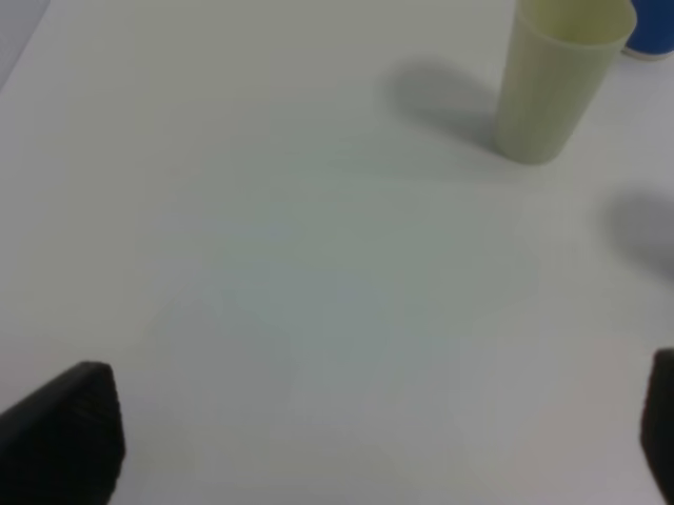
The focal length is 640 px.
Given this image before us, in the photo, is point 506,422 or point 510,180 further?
point 510,180

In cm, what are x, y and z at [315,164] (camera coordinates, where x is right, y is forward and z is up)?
(-1.9, 45.0, 6.5)

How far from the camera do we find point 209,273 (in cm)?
38.9

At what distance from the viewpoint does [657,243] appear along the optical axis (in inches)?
16.51

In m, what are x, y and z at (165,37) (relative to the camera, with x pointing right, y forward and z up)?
(-0.145, 0.527, 0.180)

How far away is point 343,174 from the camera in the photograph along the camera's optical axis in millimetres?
445

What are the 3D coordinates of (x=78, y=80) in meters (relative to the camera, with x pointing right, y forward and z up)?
(-0.202, 0.492, 0.134)

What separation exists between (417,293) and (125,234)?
0.612 feet

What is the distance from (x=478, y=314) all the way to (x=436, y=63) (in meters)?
0.237

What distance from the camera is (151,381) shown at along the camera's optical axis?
1.125 feet

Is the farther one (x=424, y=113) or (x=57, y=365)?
(x=424, y=113)

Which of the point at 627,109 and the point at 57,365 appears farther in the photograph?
the point at 627,109

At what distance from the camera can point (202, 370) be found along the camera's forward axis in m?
0.348

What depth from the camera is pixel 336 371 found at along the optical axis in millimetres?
352

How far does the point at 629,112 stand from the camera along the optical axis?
49.5 centimetres

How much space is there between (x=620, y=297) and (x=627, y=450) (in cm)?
9.9

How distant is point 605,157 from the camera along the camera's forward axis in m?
0.465

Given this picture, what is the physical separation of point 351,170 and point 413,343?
5.55 inches

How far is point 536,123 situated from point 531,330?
13.6cm

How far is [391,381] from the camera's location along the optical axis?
0.350 meters

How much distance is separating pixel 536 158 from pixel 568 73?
89 mm
